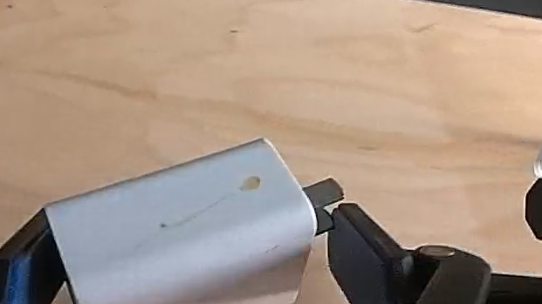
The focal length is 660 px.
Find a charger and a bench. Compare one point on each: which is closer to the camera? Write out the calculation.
Charger: pixel (183, 261), depth ≈ 12.0 cm
Bench: pixel (205, 70), depth ≈ 29.1 cm
Compare the depths: 12.0 < 29.1
Closer to the camera: charger
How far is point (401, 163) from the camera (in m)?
0.257
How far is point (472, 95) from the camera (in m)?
0.296
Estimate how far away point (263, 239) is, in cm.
12.5
